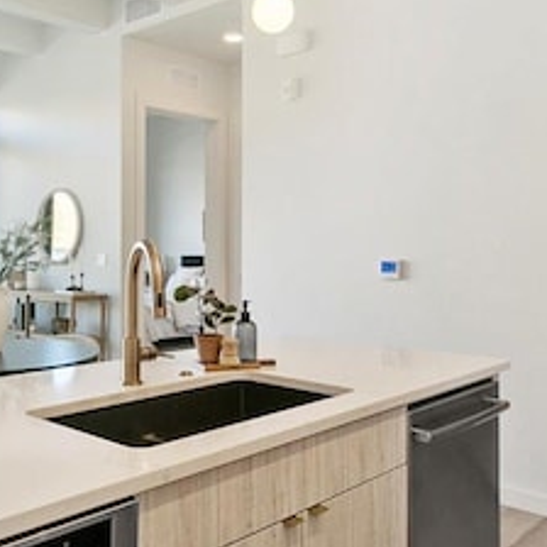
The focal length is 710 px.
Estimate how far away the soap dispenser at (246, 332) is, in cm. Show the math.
Edges: (245, 299), (246, 364)
True size ≈ 19.1 cm
Apparent size = sqrt((246 - 245)^2 + (364 - 299)^2) = 65 px
Depth = focal length * true size / apparent size = 710 * 19.1 / 65 = 208.6 cm
